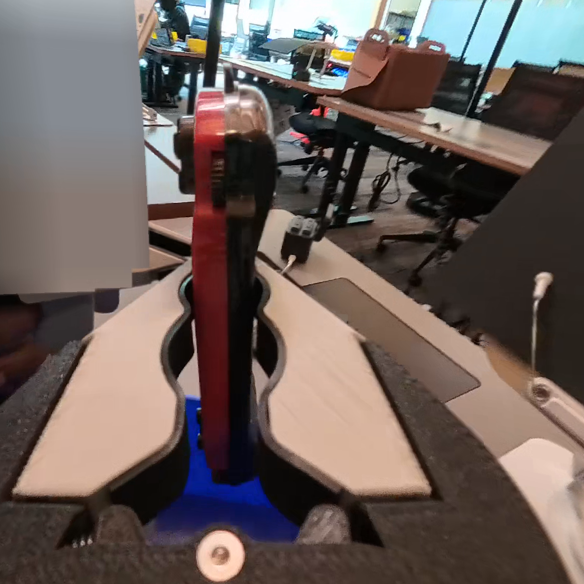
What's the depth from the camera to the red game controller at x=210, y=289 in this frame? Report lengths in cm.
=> 11.1
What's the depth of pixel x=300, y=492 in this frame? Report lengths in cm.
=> 7.1
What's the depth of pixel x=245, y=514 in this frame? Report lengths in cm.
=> 31.7
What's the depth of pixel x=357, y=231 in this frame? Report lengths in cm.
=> 279.0
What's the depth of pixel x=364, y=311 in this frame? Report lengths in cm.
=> 61.8
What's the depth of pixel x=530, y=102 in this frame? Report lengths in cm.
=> 228.2
